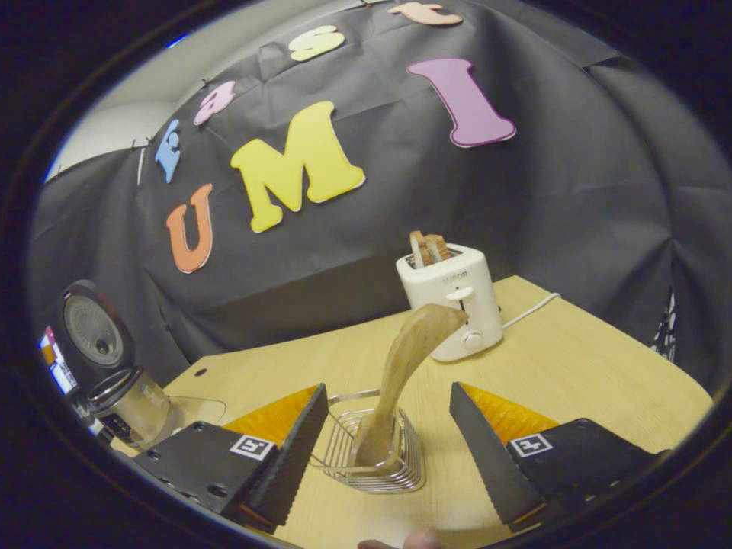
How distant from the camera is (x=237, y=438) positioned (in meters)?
0.065

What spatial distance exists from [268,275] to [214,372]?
0.383m

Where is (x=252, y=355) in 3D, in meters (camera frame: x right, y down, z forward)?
(-0.333, 0.256, 0.637)

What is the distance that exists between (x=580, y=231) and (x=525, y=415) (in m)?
0.574

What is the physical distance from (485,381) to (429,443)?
0.395 ft

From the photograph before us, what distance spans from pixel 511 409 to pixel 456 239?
0.480 metres

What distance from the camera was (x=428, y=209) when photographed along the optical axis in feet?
1.676

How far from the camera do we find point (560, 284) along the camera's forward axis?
475mm

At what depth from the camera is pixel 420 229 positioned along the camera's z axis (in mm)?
529

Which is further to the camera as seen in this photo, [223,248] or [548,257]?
[223,248]

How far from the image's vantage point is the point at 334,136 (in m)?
0.511

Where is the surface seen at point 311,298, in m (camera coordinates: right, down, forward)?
(-0.145, 0.069, 0.653)

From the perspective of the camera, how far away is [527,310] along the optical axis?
373mm

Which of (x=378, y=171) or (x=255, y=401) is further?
(x=378, y=171)

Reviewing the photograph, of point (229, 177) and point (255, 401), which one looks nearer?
point (255, 401)

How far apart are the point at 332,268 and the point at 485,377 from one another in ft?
1.459

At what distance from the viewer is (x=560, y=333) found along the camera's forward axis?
0.283 m

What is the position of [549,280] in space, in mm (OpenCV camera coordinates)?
(436, 4, 484)

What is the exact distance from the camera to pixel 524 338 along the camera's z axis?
316 mm

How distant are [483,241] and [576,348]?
33.9 cm

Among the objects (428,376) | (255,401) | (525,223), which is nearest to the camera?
(428,376)

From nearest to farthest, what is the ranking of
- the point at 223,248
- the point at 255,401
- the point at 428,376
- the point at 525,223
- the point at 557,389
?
the point at 557,389
the point at 428,376
the point at 255,401
the point at 525,223
the point at 223,248

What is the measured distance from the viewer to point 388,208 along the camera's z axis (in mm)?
528
